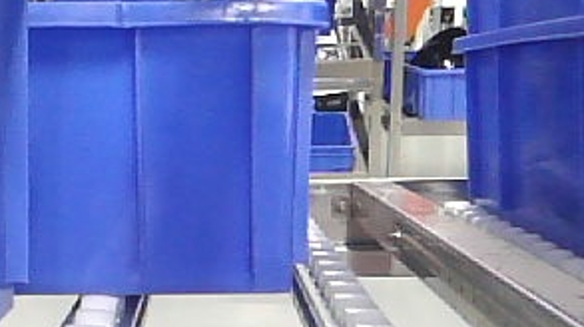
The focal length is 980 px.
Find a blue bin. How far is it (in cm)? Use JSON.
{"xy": [172, 106], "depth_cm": 56.8}
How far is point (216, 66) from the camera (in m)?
0.563
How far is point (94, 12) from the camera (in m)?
0.546
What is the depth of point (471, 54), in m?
0.874
